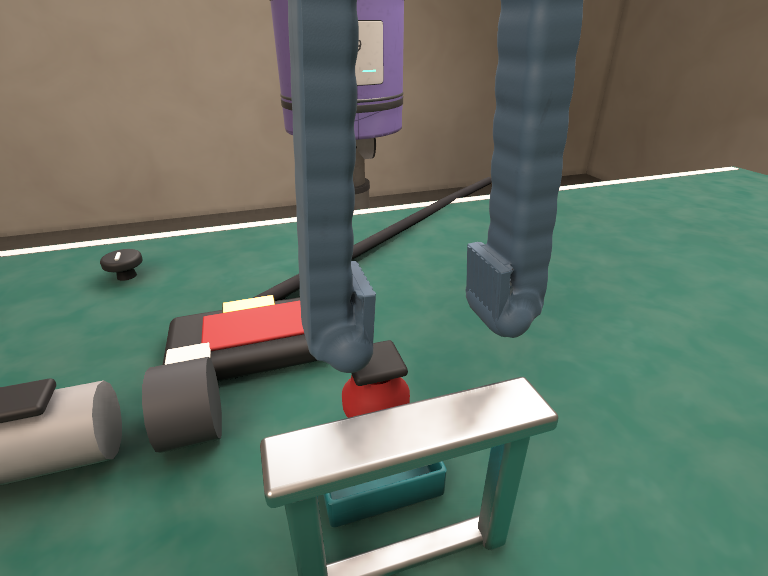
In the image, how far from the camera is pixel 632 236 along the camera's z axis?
0.634m

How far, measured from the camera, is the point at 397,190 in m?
3.138

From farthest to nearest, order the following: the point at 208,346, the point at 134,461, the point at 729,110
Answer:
the point at 729,110, the point at 208,346, the point at 134,461

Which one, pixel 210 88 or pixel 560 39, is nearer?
pixel 560 39

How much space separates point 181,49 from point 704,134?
299.2 cm

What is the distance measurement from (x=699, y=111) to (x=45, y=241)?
382.8 cm

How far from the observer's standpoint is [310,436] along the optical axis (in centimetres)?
18.8

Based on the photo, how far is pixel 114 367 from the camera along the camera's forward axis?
1.296 feet

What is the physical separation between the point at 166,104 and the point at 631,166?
119.37 inches

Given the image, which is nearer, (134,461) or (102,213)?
(134,461)

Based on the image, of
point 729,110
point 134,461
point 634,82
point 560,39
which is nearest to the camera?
point 560,39

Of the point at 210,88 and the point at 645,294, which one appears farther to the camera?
the point at 210,88

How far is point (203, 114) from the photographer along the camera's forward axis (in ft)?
8.352

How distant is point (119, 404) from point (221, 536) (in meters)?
0.158

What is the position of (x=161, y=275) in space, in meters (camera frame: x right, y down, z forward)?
(-0.272, -0.015, 0.542)

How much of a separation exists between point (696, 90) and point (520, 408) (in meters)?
3.227

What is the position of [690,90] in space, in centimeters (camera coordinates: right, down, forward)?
(182.4, -117.5, 264.2)

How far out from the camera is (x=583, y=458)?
1.014 feet

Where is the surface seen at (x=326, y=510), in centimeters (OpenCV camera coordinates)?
(-3.6, 13.9, 27.7)

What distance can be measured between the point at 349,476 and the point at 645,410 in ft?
0.917

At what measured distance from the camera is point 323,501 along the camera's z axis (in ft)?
0.926

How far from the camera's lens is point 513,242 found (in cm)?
22.6

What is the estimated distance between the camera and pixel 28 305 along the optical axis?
0.485 m
